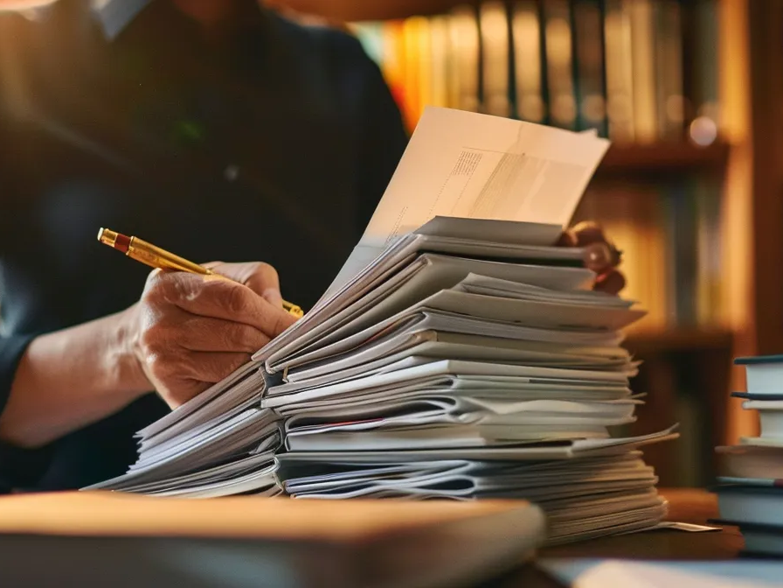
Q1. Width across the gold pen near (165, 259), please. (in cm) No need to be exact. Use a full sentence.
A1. The gold pen near (165, 259) is approximately 1 centimeter in width.

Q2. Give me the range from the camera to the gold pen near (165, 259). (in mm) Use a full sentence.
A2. The gold pen near (165, 259) is at a depth of 821 millimeters.

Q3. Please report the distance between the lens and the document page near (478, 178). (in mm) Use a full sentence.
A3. The estimated depth of the document page near (478, 178) from the camera is 814 millimeters.

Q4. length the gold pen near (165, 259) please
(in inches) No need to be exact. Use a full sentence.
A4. Measured end to end, the gold pen near (165, 259) is approximately 5 inches.

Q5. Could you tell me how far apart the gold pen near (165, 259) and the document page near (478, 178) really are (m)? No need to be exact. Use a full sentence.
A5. distance from the gold pen near (165, 259) to the document page near (478, 178) is roughly 0.19 meters

